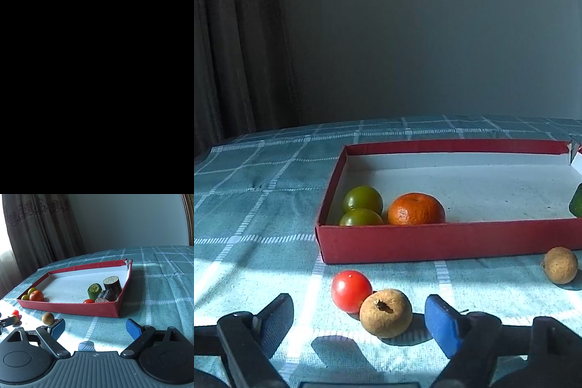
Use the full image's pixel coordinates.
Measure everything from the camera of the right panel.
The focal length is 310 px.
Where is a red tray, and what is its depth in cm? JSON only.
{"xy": [450, 240], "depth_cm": 21.1}
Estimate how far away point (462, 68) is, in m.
1.068
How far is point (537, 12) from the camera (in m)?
0.824
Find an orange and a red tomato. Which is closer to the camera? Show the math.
Orange: at (416, 208), depth ~ 22.9 cm
Red tomato: at (351, 290), depth ~ 18.1 cm
Comparison: 18.1 < 22.9
Closer: red tomato
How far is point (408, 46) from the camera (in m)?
1.079
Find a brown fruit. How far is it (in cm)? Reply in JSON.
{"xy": [385, 313], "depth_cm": 15.9}
